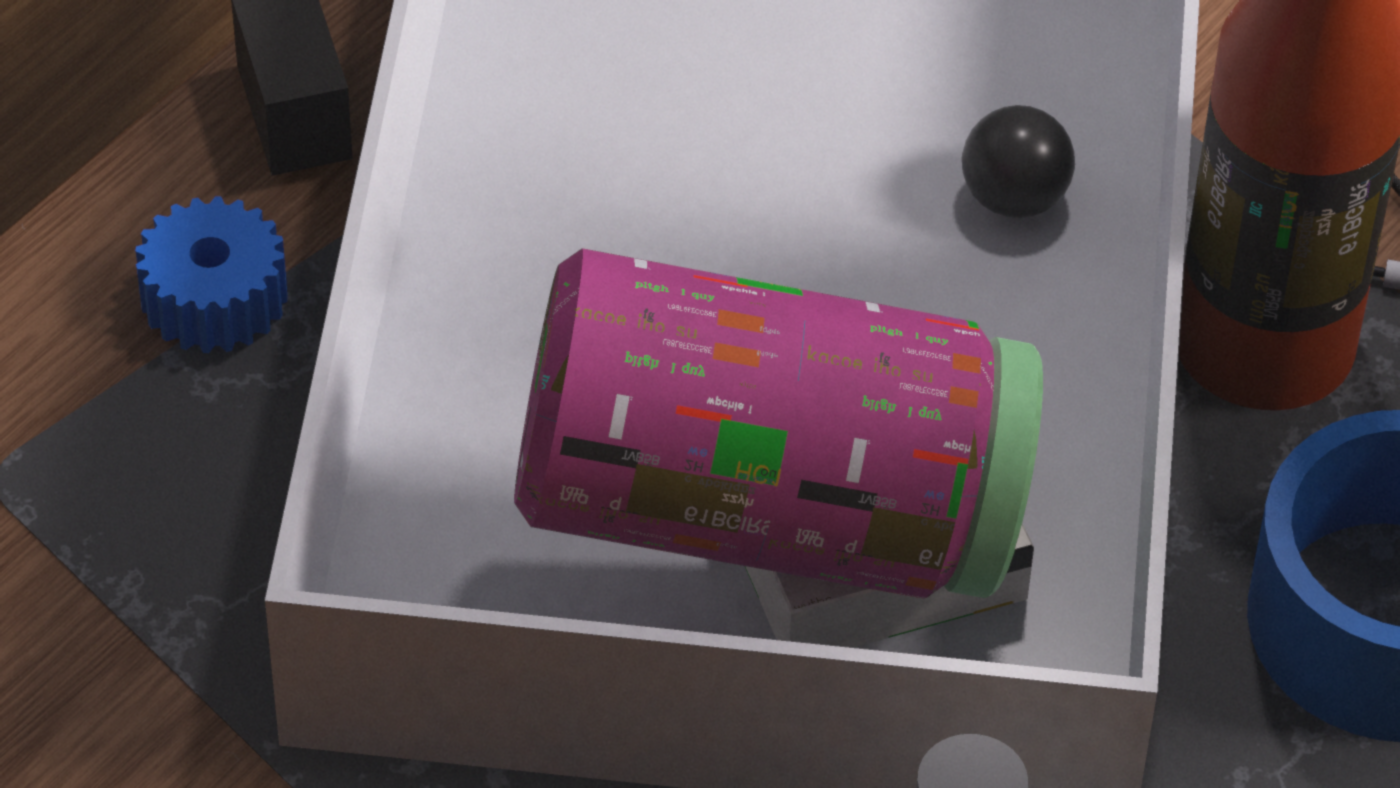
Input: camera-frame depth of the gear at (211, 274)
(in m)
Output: Depth: 1.45 m.
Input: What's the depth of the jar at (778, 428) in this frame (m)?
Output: Looks like 1.30 m.
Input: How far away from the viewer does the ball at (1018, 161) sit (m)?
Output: Approximately 1.47 m.
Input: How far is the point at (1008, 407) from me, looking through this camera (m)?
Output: Its depth is about 1.31 m.
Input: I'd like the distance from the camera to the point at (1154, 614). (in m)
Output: The point at (1154, 614) sits about 1.31 m away.
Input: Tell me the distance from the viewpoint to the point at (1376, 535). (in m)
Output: The point at (1376, 535) sits about 1.42 m away.
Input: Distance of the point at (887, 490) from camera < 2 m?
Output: yes
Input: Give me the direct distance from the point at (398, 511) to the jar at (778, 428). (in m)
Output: roughly 0.17 m
